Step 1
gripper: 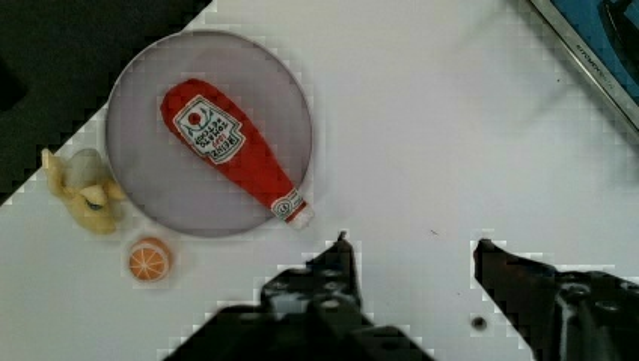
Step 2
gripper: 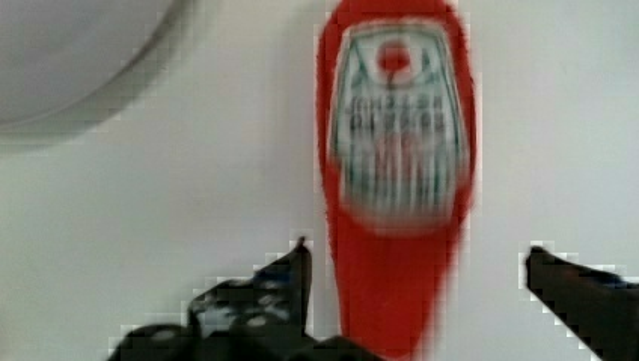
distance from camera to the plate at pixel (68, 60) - 0.22 m
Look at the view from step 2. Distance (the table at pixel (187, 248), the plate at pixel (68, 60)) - 0.11 m
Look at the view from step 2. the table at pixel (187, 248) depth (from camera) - 0.23 m
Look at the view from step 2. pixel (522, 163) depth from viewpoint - 0.23 m
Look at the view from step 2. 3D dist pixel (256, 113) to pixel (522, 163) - 0.13 m
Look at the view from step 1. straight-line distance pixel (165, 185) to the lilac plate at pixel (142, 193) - 0.03 m
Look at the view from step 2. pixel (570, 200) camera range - 0.22 m
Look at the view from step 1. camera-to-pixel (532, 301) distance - 0.14 m
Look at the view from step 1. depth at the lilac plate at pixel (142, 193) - 0.56 m
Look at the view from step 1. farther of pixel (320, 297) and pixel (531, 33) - Pixel (531, 33)
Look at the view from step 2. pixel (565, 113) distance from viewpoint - 0.23 m
